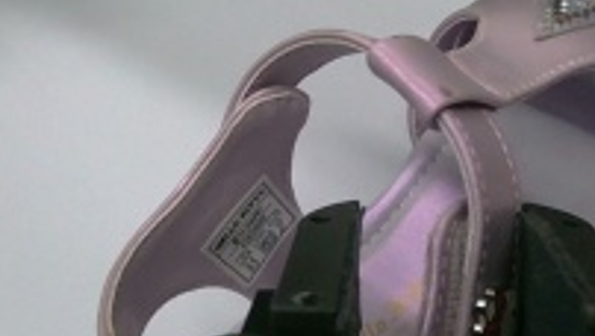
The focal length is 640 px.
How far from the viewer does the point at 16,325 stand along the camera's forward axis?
0.182 metres

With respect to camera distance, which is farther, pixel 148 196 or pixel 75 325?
pixel 148 196

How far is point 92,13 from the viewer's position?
274 millimetres

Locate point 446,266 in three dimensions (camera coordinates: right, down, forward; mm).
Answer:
(22, 14, 91)

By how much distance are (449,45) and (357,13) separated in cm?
9.9

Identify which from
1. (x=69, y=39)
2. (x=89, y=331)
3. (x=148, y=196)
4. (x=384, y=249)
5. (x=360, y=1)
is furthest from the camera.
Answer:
(x=69, y=39)

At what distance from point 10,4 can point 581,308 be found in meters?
0.290

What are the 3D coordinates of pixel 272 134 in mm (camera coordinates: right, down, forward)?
(-4, -6, 125)

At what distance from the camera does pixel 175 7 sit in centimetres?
25.9

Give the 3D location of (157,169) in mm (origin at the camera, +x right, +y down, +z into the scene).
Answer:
(-42, 1, 205)

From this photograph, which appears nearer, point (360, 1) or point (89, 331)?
point (89, 331)

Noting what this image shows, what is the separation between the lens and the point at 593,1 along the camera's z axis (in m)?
0.114

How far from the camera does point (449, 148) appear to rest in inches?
4.02

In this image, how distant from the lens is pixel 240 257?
0.134 m

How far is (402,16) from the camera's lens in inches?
8.58

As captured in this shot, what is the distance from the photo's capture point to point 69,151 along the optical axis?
0.223m

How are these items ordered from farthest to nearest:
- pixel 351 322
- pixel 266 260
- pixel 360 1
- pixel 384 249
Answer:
pixel 360 1 > pixel 266 260 > pixel 384 249 > pixel 351 322

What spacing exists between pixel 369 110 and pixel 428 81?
10.0 cm

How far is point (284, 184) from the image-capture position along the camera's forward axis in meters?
0.137

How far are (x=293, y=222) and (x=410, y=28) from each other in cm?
9.9

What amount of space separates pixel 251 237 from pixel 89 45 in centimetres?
15.5

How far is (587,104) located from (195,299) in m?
0.118
